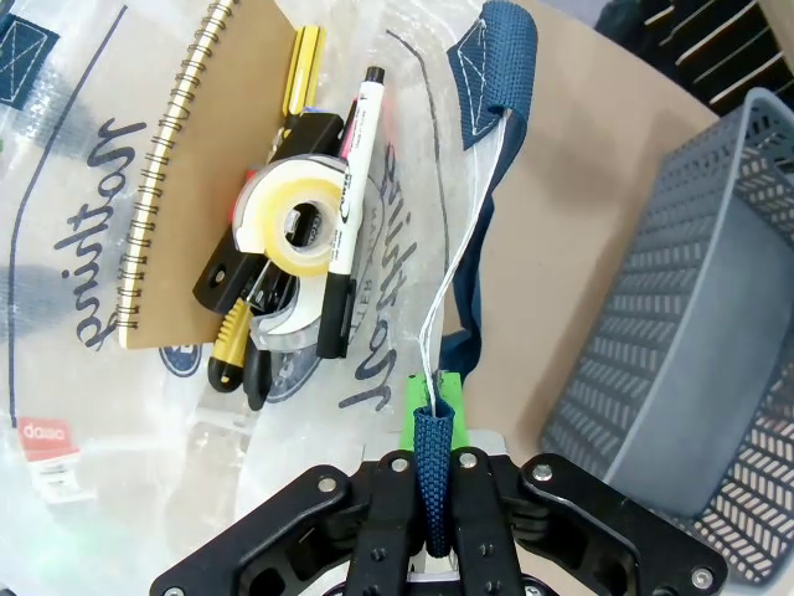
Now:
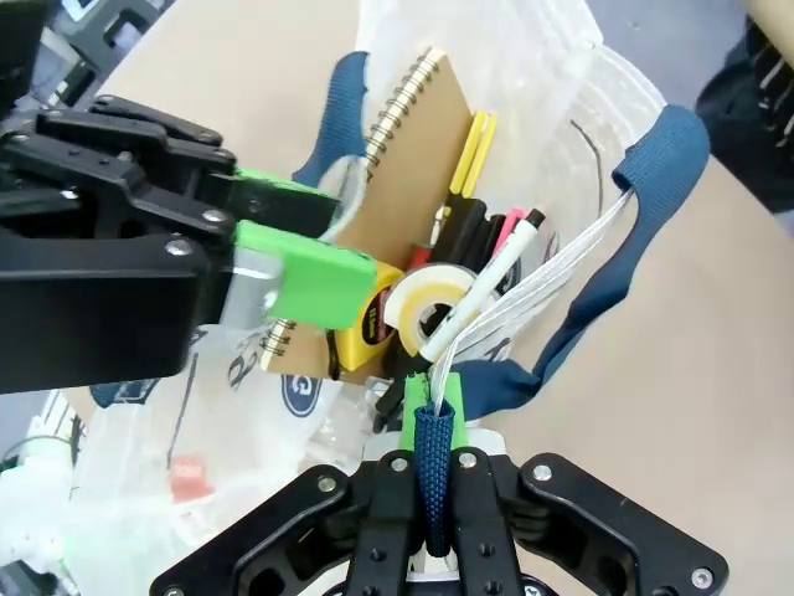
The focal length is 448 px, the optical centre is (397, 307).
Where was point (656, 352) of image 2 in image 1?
[568, 244]
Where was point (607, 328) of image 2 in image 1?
[504, 224]
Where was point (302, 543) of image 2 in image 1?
on the gripper
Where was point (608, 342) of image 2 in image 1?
[508, 239]
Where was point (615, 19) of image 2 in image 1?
out of view
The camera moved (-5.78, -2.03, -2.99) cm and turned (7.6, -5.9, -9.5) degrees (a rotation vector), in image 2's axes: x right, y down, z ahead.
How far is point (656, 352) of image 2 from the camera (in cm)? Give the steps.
Same point in image 1: (568, 244)
Lens distortion: too large to triangulate
Depth by eye ≈ 34.5 cm
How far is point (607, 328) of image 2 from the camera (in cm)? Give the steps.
Same point in image 1: (504, 224)
Lens distortion: too large to triangulate
Depth by eye ≈ 35.3 cm
